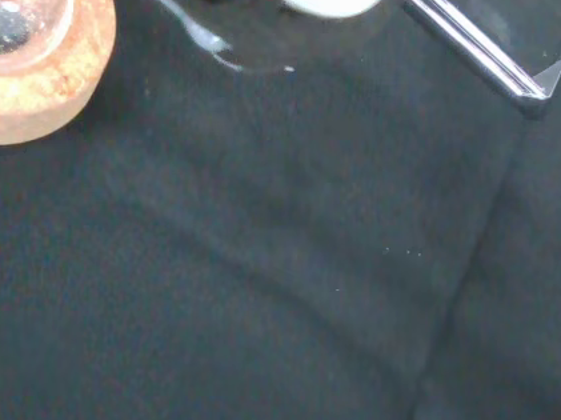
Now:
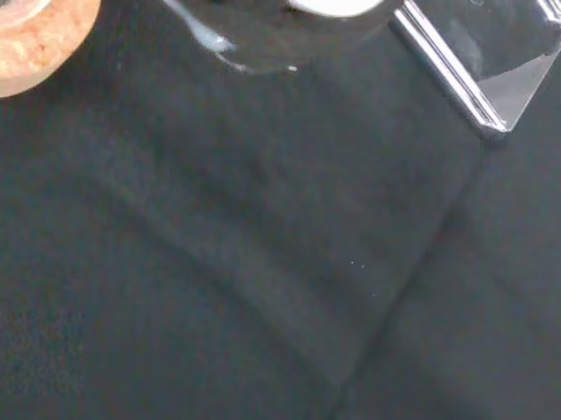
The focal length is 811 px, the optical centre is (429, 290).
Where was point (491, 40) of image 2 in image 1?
[515, 10]
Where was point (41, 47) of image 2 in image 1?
[65, 78]
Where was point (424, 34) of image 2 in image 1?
[445, 14]
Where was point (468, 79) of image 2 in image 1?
[498, 52]
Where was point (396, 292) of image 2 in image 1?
[457, 277]
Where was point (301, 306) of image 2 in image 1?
[362, 302]
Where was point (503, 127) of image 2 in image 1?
[542, 94]
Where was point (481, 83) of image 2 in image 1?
[512, 53]
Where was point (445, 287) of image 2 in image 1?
[508, 265]
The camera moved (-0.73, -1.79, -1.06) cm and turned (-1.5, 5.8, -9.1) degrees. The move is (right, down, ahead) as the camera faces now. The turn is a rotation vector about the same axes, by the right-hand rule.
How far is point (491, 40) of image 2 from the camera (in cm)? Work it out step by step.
In image 1: (515, 10)
Lens distortion: small
Corrected for the turn = (515, 10) rotated by (1.5, -5.8, 9.1) degrees = (478, -1)
Disparity in y = -1 - 40 = -41 px
Pixels from centre = -1 - 290 = -291 px
Depth = (focal length · move down - pixels from centre · move ahead) / disparity = (811 · (-1.79) - (-291) · (-1.06)) / (-41) = (-1451.69 - 308.46) / (-41) = -1760.15 / (-41) = 42.9 cm
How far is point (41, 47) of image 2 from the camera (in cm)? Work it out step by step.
In image 1: (65, 78)
Lens distortion: too large to triangulate
Depth by eye ≈ 26.3 cm
